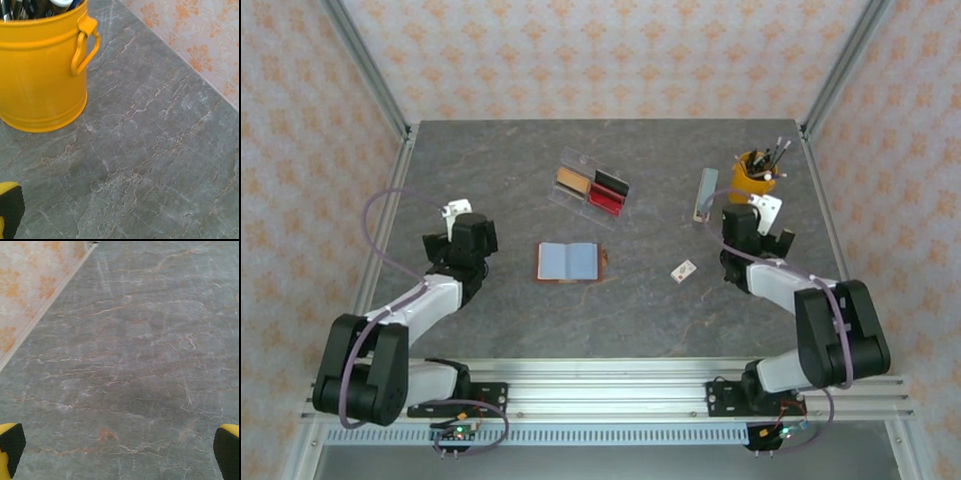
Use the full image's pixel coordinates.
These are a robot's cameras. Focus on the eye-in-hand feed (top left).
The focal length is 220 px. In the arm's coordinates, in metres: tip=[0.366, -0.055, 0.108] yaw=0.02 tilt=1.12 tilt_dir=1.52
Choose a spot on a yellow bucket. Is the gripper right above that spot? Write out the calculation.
Yellow bucket: at (28, 61)
Going straight down, the gripper lands at: (116, 231)
Offset right in the picture ≈ -0.066 m
Offset up in the picture ≈ 0.082 m
Picture right, in the arm's axes = (cos(yaw), sin(yaw)) = (cos(0.02), sin(0.02)) = (1.000, 0.020)
Picture up, in the arm's axes = (-sin(yaw), cos(yaw)) = (-0.020, 1.000)
Move = offset right × picture right + offset up × picture up = -0.066 × (1.000, 0.020) + 0.082 × (-0.020, 1.000) = (-0.068, 0.081) m
Goal = tip + move = (0.366, -0.055) + (-0.068, 0.081) = (0.298, 0.026) m
Distance to move = √((-0.068)² + 0.081²) = 0.106 m
Lined up (within 0.02 m)? 0.106 ≥ 0.02, so no
